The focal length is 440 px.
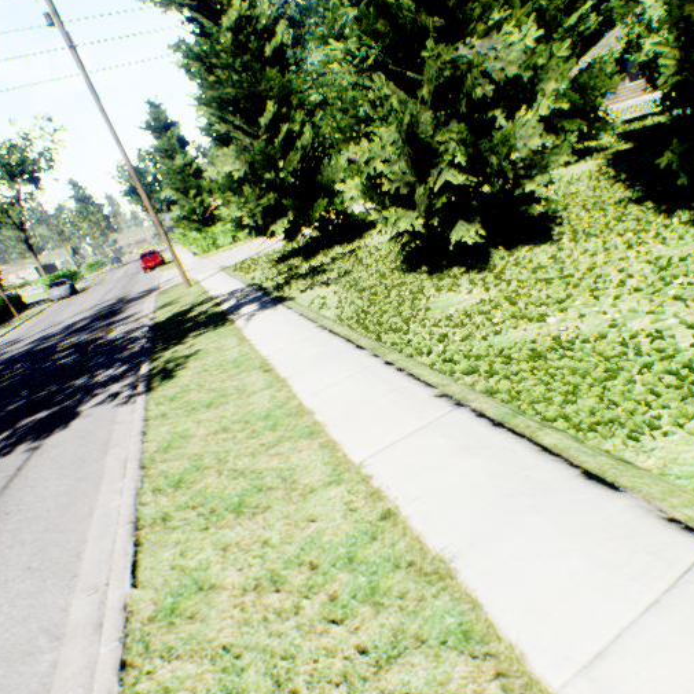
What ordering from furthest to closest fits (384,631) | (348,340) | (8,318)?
(8,318), (348,340), (384,631)

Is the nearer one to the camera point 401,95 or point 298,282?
point 401,95

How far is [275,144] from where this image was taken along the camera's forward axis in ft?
49.0

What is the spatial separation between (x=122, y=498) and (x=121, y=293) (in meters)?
27.0

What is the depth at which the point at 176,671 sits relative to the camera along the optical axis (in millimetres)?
2616

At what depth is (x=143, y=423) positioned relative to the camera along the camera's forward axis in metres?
6.47

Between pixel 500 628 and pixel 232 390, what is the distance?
5.02 metres

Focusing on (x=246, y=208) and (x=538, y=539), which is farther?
(x=246, y=208)

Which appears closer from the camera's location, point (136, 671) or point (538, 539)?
point (538, 539)

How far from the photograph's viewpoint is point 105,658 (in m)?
2.89

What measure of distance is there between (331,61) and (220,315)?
73.9 m

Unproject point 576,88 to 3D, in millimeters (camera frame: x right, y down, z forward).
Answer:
(8551, -9574, 15864)

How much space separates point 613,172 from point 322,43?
7255 cm

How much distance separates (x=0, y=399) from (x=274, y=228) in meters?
8.86

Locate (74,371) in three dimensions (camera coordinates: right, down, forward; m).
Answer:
(-6.86, 0.65, 11.79)

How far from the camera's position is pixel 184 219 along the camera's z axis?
1606 inches

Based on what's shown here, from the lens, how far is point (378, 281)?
32.5ft

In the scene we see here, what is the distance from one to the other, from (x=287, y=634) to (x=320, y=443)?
1.93m

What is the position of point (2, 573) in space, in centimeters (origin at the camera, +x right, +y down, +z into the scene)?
(-325, 216, 442)

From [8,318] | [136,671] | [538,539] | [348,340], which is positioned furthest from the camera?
[8,318]

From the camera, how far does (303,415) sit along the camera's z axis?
5.02m

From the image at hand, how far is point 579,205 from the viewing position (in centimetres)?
1024

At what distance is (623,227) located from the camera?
764 centimetres
